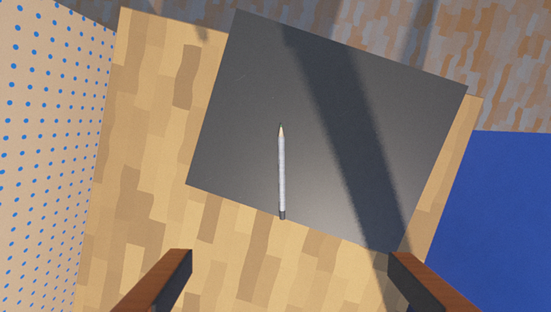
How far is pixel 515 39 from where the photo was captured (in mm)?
1126

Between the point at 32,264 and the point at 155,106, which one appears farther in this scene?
the point at 32,264

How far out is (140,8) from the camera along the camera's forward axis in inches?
47.41

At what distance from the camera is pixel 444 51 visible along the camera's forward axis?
1149 mm

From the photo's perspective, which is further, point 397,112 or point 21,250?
point 21,250

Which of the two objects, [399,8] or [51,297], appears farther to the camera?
[399,8]

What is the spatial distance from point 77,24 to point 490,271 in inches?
41.81

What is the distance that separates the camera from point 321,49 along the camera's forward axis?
0.364 meters

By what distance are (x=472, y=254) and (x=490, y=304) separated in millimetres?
114

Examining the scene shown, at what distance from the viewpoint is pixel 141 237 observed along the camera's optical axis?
420 millimetres

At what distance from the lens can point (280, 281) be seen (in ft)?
1.362

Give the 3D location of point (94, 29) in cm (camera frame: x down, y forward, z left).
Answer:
(-29.8, 61.2, 42.7)

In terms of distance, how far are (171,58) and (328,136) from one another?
256 millimetres

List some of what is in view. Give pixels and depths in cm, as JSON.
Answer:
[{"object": "pencil", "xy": [281, 174], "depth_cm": 38.2}]

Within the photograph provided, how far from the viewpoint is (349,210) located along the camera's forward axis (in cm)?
39.1

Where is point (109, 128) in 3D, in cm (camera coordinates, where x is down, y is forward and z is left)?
(-4.3, 40.0, 25.6)

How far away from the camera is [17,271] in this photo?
1.892 ft

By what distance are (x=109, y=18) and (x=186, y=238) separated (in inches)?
50.67
